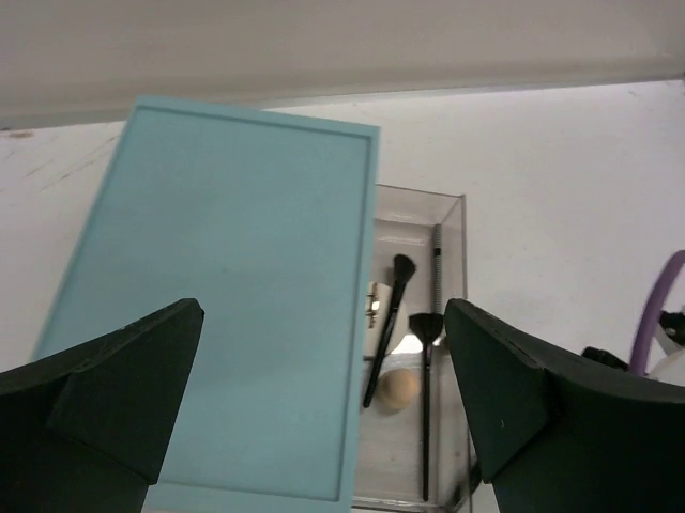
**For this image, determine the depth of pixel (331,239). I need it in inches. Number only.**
13.6

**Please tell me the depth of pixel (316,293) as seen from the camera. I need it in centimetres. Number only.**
32.6

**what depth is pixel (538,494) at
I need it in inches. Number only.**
3.2

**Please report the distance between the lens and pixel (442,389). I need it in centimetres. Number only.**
46.0

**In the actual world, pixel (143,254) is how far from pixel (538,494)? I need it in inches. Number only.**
12.4

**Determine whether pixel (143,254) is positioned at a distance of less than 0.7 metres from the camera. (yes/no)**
yes

